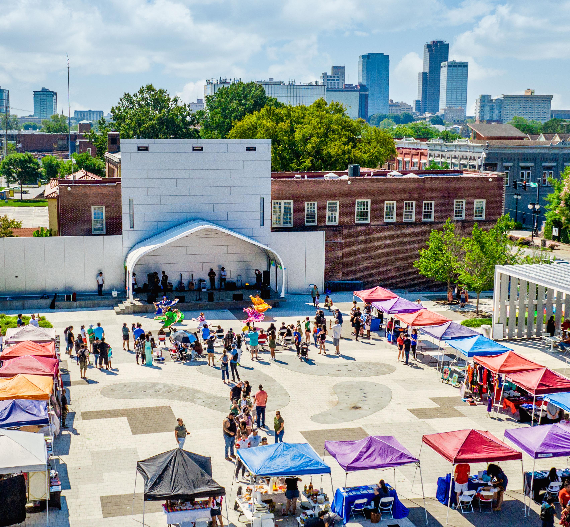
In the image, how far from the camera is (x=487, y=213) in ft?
159

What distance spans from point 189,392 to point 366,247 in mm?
22756

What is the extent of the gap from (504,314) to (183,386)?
16.7 meters

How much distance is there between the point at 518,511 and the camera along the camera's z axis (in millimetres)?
18188

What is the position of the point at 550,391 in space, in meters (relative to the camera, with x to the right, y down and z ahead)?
(8.70, 4.20, 23.19)

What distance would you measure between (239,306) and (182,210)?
22.5ft

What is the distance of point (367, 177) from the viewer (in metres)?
46.0

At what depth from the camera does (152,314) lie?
38156 millimetres

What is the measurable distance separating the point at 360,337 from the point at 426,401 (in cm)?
916

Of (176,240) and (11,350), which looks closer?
(11,350)

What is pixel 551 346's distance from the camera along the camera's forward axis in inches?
1286

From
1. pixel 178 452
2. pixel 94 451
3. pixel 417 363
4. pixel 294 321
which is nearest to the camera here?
pixel 178 452

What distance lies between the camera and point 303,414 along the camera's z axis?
24.3 metres

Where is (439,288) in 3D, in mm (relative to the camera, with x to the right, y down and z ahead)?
(10572, 1685, 48281)

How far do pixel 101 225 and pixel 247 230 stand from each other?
892 centimetres

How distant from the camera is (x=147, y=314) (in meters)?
38.1

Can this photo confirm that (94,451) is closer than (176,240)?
Yes

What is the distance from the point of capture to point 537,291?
3591 centimetres

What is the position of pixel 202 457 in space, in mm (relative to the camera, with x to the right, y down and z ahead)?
(-1996, 4723, 17203)

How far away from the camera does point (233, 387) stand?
24281 mm

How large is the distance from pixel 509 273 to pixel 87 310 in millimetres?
22284

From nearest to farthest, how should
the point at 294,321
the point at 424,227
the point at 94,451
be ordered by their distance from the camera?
1. the point at 94,451
2. the point at 294,321
3. the point at 424,227

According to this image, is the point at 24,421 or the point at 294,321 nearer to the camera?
the point at 24,421
